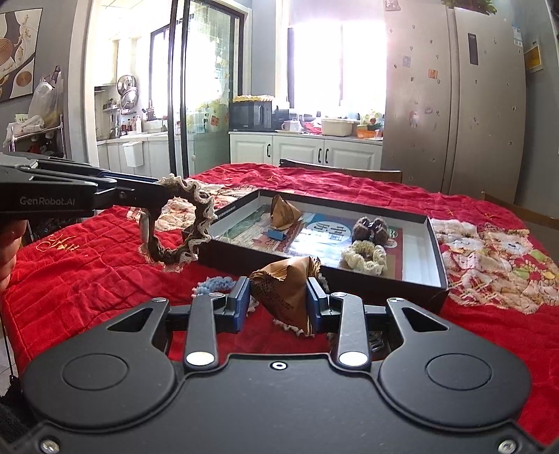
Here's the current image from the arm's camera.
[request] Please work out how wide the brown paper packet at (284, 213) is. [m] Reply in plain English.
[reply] From the image, the width of the brown paper packet at (284, 213) is estimated at 0.043 m.
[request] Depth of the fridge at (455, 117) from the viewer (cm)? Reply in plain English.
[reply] The camera sees the fridge at (455, 117) at a depth of 112.6 cm.
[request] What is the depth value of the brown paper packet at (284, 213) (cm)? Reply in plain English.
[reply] From the viewpoint of this photo, the brown paper packet at (284, 213) is 40.7 cm away.
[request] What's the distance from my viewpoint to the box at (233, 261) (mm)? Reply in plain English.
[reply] In this image, the depth of the box at (233, 261) is roughly 298 mm.
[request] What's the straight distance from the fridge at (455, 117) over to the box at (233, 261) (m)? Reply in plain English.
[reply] The 3D distance between the fridge at (455, 117) and the box at (233, 261) comes to 1.467 m.
